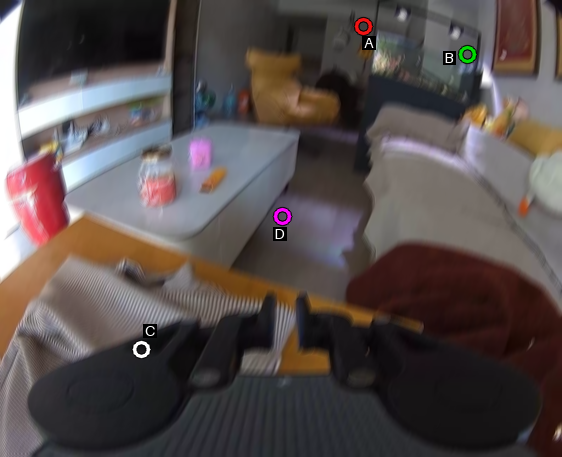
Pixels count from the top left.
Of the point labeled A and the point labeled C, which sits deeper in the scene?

the point labeled A

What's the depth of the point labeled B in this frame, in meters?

1.65 meters

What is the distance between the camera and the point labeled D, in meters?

1.46 meters

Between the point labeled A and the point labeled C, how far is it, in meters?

6.13 meters

